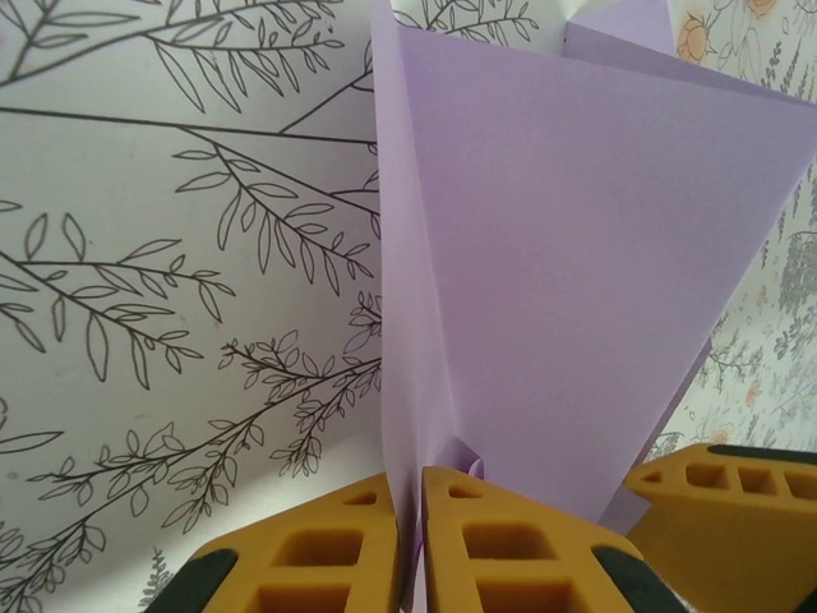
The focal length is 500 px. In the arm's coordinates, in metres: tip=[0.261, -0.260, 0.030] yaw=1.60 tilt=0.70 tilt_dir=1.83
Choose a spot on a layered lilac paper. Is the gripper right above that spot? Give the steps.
Layered lilac paper: pixel (582, 201)
Where the gripper would land: (351, 445)
Gap right in the picture ≈ 0.040 m
Gap up in the picture ≈ 0.051 m
Picture right, in the arm's axes = (cos(yaw), sin(yaw)) = (cos(1.60), sin(1.60)) = (-0.029, 1.000)
Picture up, in the arm's axes = (-sin(yaw), cos(yaw)) = (-1.000, -0.029)
Move = gap right × picture right + gap up × picture up = 0.040 × (-0.029, 1.000) + 0.051 × (-1.000, -0.029) = (-0.052, 0.039) m
Goal = tip + move = (0.261, -0.260) + (-0.052, 0.039) = (0.209, -0.221) m
Distance to move = √((-0.052)² + 0.039²) = 0.065 m
Lined up (within 0.02 m)? 0.065 ≥ 0.02, so no
